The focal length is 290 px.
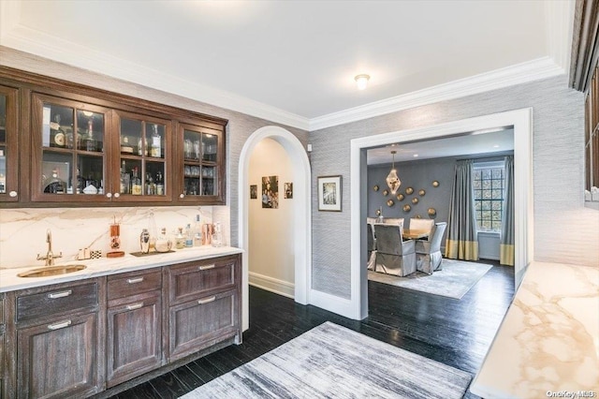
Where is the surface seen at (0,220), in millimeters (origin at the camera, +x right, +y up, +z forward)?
(-2211, -156, 2141)

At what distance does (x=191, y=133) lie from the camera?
2.94 m

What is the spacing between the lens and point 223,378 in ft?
7.90

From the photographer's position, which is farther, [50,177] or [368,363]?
[368,363]

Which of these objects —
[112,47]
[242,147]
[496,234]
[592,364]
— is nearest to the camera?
[592,364]

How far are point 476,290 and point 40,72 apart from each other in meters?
5.95

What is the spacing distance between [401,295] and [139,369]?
3580mm

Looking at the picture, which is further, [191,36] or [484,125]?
[484,125]

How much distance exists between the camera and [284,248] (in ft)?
15.1

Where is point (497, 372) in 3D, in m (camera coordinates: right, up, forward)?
(0.60, -0.52, 0.88)

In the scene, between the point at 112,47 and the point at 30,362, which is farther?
the point at 112,47

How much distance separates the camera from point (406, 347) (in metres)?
2.92

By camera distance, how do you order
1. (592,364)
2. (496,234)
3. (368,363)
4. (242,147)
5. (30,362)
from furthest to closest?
(496,234)
(242,147)
(368,363)
(30,362)
(592,364)

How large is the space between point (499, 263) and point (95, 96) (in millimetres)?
7952

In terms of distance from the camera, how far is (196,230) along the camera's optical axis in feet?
10.5

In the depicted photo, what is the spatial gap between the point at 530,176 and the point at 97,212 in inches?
148

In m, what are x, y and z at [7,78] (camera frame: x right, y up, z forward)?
(-1.97, 0.82, 1.95)

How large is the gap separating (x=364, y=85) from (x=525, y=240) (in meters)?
1.94

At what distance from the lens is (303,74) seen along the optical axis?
104 inches

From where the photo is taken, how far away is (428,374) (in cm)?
245

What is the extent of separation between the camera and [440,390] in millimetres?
2244

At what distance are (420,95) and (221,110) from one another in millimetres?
2155

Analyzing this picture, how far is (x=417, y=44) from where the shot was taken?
2.14 metres
